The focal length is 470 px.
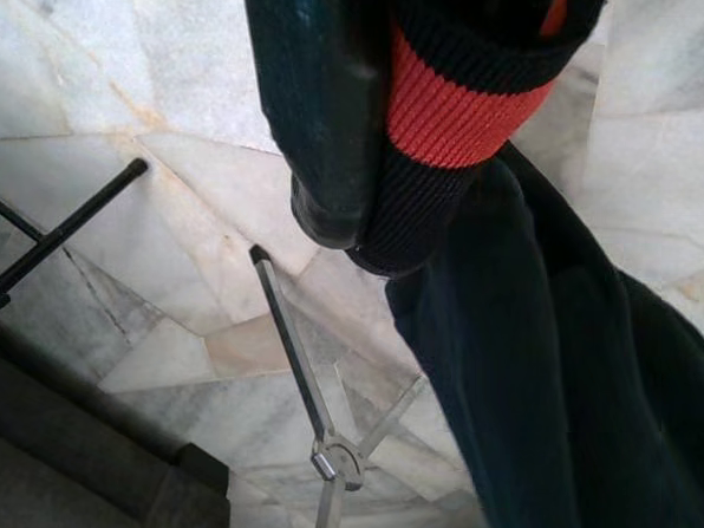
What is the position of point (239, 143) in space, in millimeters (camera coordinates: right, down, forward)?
(-167, -178, 704)

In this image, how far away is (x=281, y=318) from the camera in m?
0.724

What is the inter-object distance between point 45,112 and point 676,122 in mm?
908

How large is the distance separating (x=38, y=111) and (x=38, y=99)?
0.060 ft

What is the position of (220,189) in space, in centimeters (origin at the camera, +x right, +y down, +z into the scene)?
(-20.7, -11.6, 74.4)

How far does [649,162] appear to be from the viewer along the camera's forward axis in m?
0.670

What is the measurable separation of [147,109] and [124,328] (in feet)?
1.398

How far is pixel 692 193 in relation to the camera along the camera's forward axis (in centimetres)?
69.0

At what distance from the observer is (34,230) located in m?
0.623

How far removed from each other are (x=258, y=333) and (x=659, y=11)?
77.3 cm

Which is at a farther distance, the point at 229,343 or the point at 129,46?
the point at 229,343

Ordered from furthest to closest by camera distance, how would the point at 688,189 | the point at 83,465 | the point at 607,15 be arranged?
the point at 83,465 → the point at 688,189 → the point at 607,15

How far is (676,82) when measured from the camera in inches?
24.28

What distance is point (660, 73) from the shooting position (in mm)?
613

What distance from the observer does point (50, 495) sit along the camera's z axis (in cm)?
76.7

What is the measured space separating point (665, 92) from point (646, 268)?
27.9 cm

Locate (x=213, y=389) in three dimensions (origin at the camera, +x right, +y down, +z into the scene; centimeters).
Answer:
(-28.2, 25.5, 95.7)

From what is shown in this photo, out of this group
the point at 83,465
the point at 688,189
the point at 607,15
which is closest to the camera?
the point at 607,15

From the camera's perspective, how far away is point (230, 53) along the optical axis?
0.643 meters

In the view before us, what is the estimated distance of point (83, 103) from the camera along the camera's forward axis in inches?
27.48

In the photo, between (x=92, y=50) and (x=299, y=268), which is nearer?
(x=92, y=50)

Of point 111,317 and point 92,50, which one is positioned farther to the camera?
point 111,317

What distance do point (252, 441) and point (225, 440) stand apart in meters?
0.060
